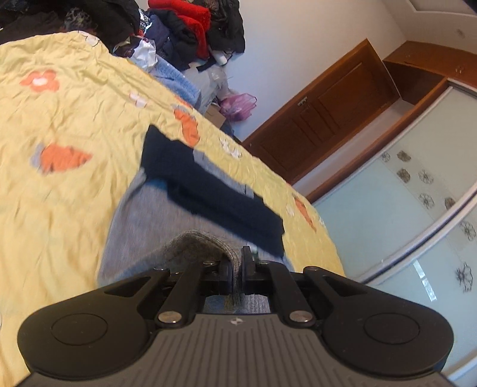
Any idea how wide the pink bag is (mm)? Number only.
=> 361
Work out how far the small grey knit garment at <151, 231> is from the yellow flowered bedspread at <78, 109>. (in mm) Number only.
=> 259
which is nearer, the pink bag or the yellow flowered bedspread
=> yellow flowered bedspread
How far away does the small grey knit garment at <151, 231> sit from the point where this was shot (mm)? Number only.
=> 289
